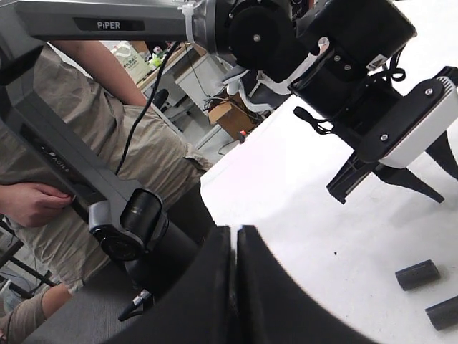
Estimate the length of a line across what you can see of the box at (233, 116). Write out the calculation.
Physical span ~ 20.3 cm
Opposite edges: (224, 129), (239, 108)
Apparent span = sqrt((239 - 224)**2 + (129 - 108)**2) = 26 px
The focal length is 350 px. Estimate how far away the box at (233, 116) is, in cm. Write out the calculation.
Distance = focal length * physical span / apparent span = 350 * 20.3 / 26 = 273.3 cm
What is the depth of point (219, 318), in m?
0.068
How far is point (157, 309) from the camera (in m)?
0.071
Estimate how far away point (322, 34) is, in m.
0.265
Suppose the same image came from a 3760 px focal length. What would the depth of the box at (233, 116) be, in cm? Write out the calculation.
Distance = focal length * physical span / apparent span = 3760 * 20.3 / 26 = 2935.7 cm
